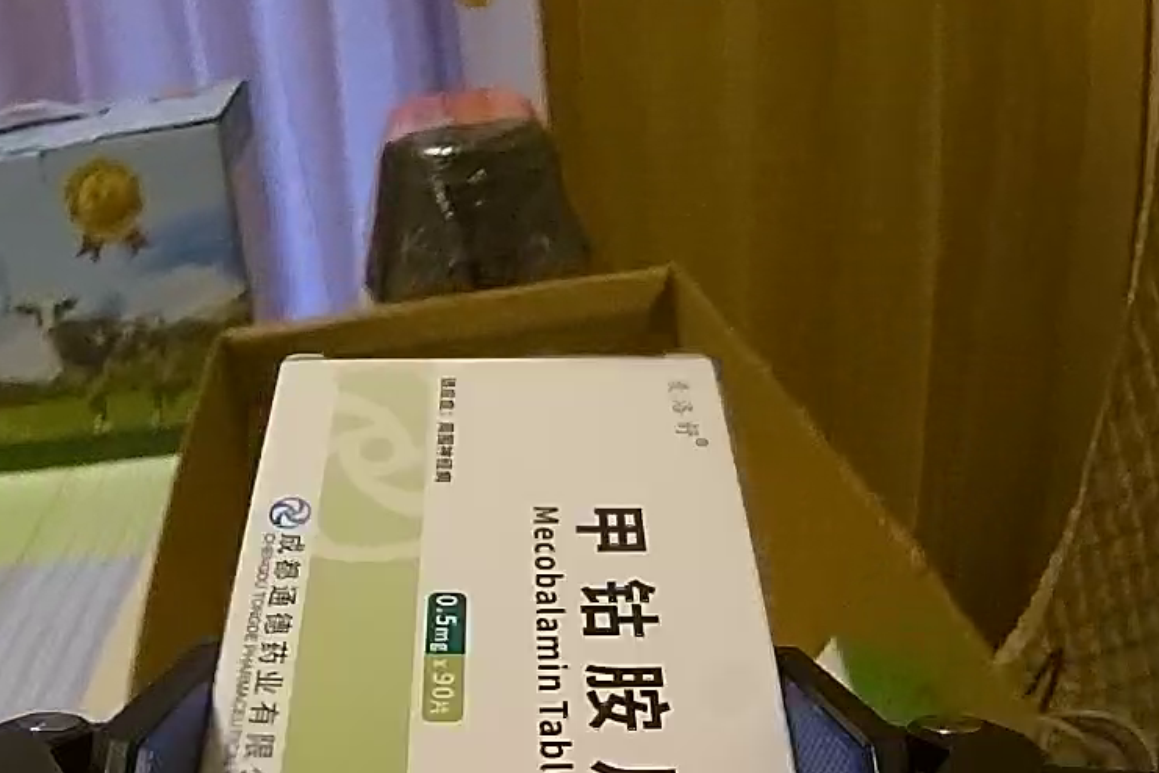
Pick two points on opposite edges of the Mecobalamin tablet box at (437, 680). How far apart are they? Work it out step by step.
Real size ~ 6.4 cm
Opposite edges: (216, 675), (779, 689)
Size in pixels = sqrt((779 - 216)**2 + (689 - 675)**2) = 563 px
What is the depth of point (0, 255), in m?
0.641
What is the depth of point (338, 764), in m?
0.120
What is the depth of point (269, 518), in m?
0.149
